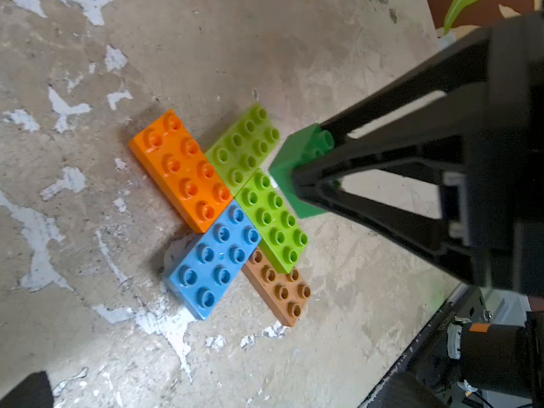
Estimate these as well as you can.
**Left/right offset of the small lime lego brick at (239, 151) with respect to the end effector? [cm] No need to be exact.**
Right 1 centimeter

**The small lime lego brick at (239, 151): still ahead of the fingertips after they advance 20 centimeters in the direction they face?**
No

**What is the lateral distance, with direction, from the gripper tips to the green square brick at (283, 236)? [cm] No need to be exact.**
Right 4 centimeters

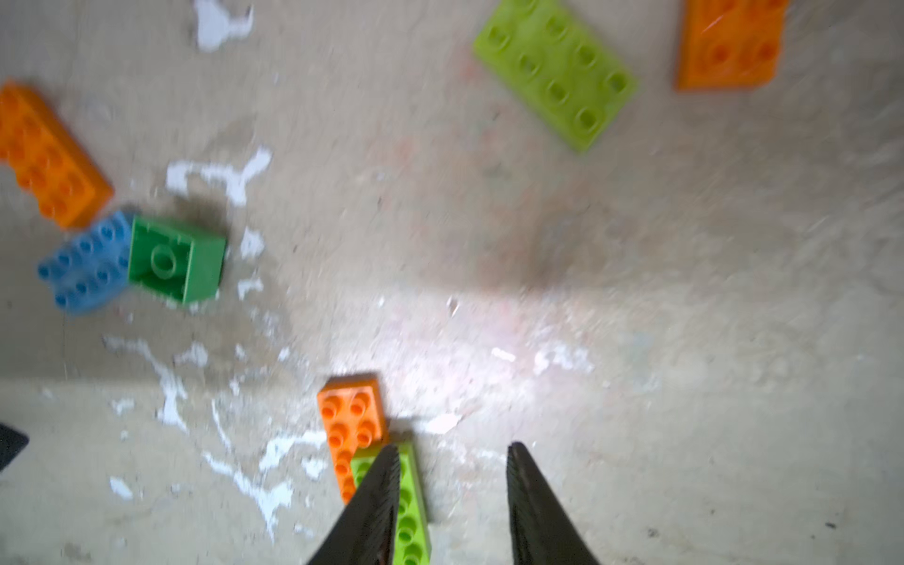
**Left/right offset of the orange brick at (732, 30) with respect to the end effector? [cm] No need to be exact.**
Right 11 centimeters

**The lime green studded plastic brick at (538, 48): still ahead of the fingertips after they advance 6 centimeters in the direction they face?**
Yes

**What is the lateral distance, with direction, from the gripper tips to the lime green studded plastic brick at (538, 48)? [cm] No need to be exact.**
Right 3 centimeters

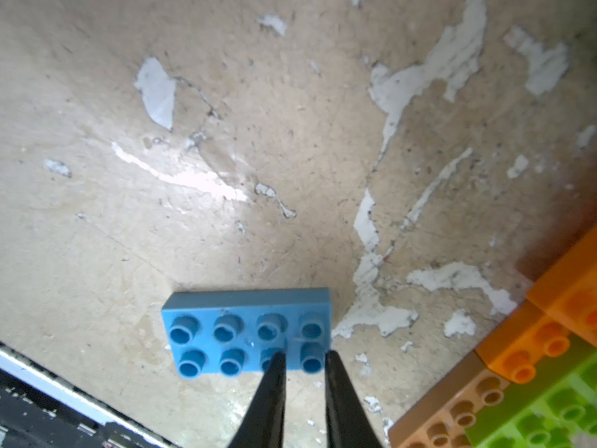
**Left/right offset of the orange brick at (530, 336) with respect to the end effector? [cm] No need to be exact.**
Right 9 centimeters

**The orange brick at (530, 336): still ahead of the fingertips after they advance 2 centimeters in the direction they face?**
No

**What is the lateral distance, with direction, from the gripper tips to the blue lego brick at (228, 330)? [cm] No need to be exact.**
Left 3 centimeters

